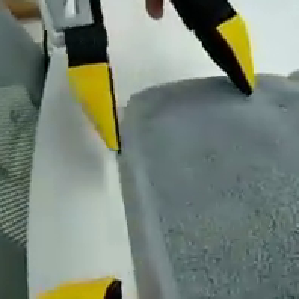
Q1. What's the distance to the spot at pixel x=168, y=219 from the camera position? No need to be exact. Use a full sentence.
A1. Looking through the camera, the spot at pixel x=168, y=219 is about 16 cm away.

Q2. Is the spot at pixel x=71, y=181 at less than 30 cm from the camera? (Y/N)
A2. Y

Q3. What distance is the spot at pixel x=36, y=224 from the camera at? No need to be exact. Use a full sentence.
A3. From where the picture was taken, the spot at pixel x=36, y=224 is about 18 cm away.

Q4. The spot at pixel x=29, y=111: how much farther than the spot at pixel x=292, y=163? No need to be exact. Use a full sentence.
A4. Seen from the camera, the spot at pixel x=29, y=111 lies further off than the spot at pixel x=292, y=163 by about 10 cm.

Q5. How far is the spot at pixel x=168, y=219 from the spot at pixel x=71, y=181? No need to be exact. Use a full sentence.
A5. The 3D distance between the spot at pixel x=168, y=219 and the spot at pixel x=71, y=181 comes to 7 cm.

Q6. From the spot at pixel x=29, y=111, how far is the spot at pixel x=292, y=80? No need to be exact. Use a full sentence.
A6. The segment joining the spot at pixel x=29, y=111 and the spot at pixel x=292, y=80 has a length of 22 cm.

